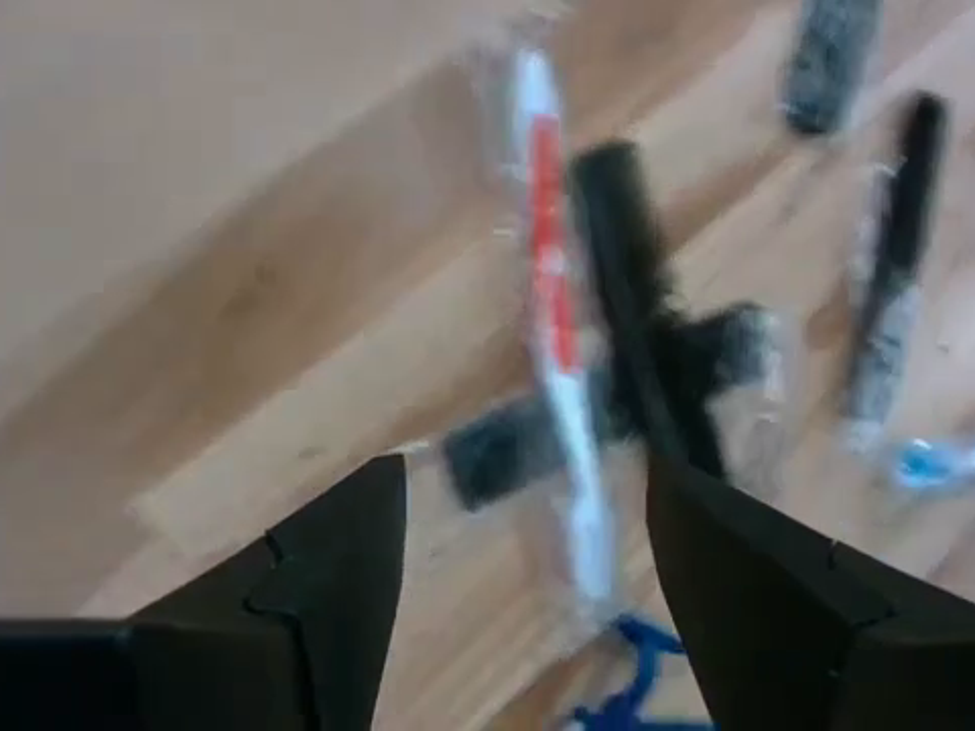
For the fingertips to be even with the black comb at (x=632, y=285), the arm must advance 10 cm.
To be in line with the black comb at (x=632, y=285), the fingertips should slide 4 cm right.
